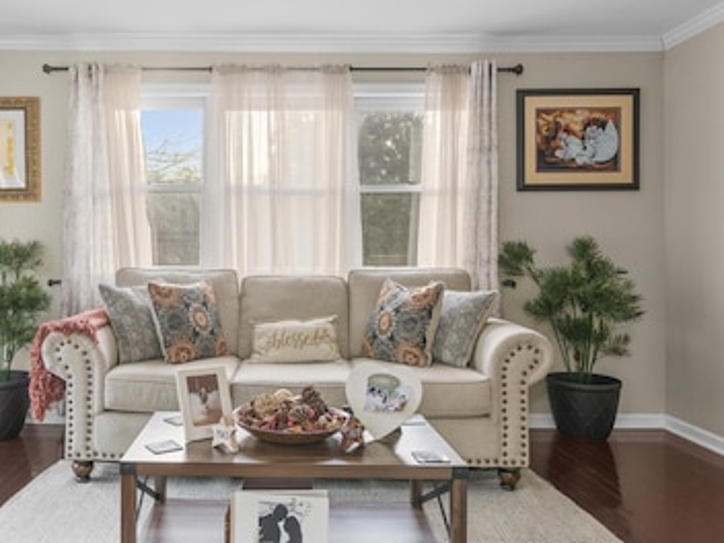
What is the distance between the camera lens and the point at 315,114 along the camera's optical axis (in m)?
4.39

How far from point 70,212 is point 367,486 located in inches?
95.9

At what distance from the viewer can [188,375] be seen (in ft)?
7.79

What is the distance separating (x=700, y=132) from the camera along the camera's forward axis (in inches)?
174

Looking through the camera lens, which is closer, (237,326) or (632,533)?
(632,533)

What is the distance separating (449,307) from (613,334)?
4.89ft

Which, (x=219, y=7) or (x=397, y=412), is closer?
(x=397, y=412)

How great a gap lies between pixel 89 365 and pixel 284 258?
59.9 inches

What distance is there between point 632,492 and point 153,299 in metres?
2.52

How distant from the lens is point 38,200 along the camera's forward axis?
13.9ft

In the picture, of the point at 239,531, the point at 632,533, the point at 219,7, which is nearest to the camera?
the point at 239,531

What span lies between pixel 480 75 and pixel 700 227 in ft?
5.19

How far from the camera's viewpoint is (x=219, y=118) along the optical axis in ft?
14.1

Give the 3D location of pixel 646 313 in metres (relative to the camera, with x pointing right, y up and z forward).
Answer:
(1.79, -0.27, 4.75)

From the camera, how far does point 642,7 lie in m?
4.14

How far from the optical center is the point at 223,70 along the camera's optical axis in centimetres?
426

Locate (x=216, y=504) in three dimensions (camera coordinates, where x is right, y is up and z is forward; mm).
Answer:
(-552, -880, 2577)

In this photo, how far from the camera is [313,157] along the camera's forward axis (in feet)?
14.4

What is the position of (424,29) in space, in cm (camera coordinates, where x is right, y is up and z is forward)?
(37, 150, 436)

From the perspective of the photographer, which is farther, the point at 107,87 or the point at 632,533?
the point at 107,87

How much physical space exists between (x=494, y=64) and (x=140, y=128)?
227 cm

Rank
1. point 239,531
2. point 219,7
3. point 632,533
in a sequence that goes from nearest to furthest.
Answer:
point 239,531
point 632,533
point 219,7

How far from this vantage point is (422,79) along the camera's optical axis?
454 cm
